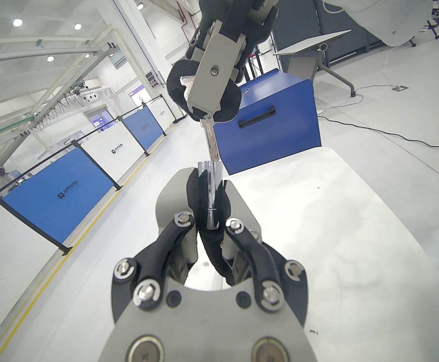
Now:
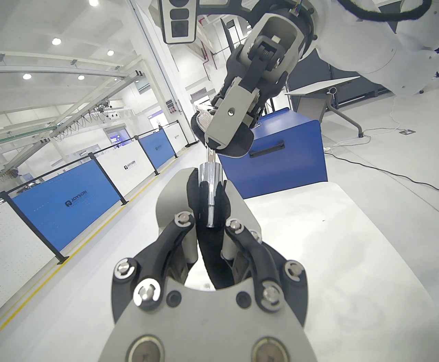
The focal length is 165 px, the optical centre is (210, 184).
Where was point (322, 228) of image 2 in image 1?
[318, 195]
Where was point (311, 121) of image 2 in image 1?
[302, 81]
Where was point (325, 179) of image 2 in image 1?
[319, 144]
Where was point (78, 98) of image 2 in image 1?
[50, 83]
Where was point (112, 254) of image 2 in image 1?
[115, 239]
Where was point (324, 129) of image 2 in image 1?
[316, 89]
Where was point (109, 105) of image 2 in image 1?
[85, 86]
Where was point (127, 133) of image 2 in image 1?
[109, 114]
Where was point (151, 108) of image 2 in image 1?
[131, 84]
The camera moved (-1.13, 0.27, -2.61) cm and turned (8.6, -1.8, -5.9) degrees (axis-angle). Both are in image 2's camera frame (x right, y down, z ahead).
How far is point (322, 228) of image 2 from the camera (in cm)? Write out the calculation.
Same point in image 1: (318, 195)
Lens distortion: small
Without the rotation = (318, 195) rotated by (-8.6, 1.8, 5.9) degrees = (326, 233)
Shift in y = 233 − 228 = 5 px, too small to triangulate
Depth by eye ≈ 43.3 cm
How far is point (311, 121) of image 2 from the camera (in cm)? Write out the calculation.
Same point in image 1: (302, 81)
Lens distortion: too large to triangulate
Depth by eye ≈ 58.5 cm
